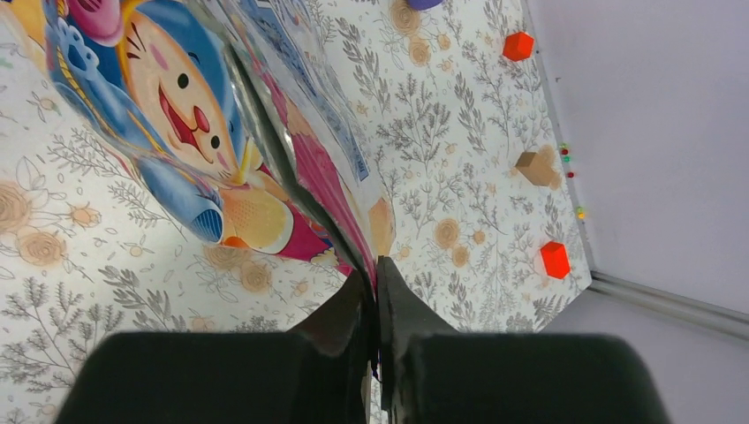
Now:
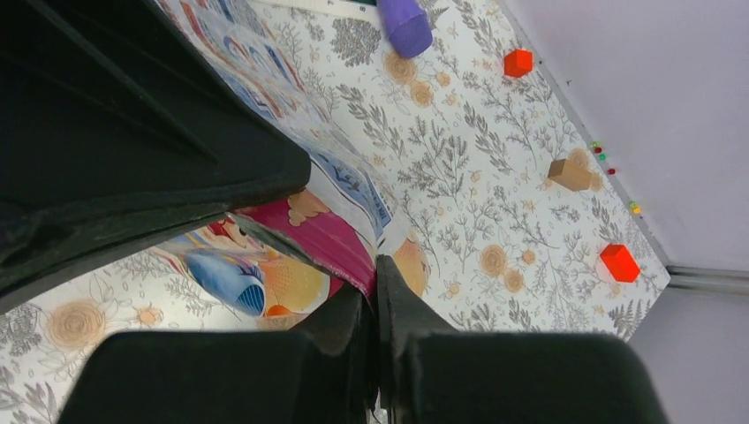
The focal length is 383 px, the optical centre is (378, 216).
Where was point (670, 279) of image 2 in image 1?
[591, 282]
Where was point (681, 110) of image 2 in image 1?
[648, 134]
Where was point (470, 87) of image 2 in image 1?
[467, 58]
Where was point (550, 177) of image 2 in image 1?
[517, 166]
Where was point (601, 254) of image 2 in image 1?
[542, 249]
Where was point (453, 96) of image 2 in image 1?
[449, 63]
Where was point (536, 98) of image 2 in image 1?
[525, 86]
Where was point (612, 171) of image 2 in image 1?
[571, 175]
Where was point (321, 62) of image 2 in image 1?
out of view
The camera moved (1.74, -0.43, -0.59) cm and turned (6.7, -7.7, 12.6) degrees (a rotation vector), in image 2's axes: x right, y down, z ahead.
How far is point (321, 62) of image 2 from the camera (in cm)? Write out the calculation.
Same point in image 1: out of view, so can't triangulate
Estimated depth ≈ 41.5 cm
